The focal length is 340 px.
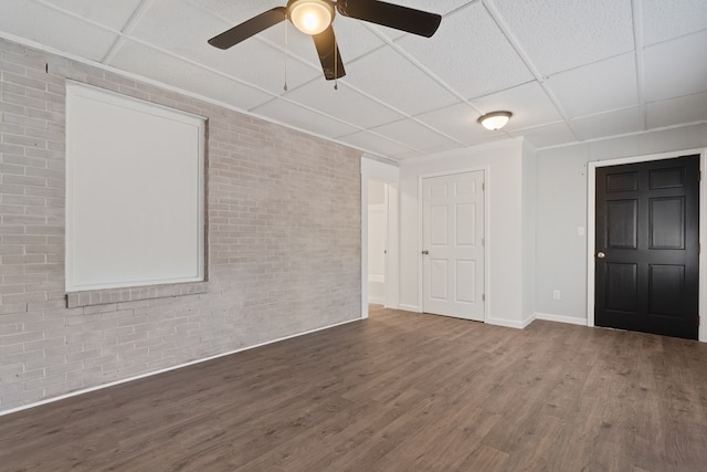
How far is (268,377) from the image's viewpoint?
2953mm

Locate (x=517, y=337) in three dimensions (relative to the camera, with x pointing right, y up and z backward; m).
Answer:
(1.98, -1.23, -4.14)

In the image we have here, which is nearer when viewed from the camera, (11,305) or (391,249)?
(11,305)

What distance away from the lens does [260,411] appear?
238 centimetres

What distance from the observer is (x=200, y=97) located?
10.8 feet

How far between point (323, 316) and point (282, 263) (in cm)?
99

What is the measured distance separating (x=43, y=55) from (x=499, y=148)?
4798 millimetres

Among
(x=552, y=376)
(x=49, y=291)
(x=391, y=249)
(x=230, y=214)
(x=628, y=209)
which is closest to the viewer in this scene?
(x=49, y=291)

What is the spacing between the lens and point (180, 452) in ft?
6.31

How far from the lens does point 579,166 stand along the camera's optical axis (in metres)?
4.70

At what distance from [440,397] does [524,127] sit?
10.6 feet

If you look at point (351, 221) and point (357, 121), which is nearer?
point (357, 121)

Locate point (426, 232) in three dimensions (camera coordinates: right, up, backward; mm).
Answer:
(1175, 53, -5477)

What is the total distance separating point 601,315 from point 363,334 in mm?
3185

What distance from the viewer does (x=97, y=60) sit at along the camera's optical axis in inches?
105

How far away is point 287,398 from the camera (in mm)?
2574

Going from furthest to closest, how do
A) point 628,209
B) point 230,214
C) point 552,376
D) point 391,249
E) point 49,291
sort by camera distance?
point 391,249 → point 628,209 → point 230,214 → point 552,376 → point 49,291

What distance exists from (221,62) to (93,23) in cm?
80

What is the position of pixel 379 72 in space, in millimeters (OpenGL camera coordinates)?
(210, 1320, -2766)

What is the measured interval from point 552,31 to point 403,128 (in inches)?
79.9

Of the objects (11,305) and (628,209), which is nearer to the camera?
(11,305)

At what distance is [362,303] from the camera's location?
5121mm

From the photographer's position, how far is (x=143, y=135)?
3.01 m
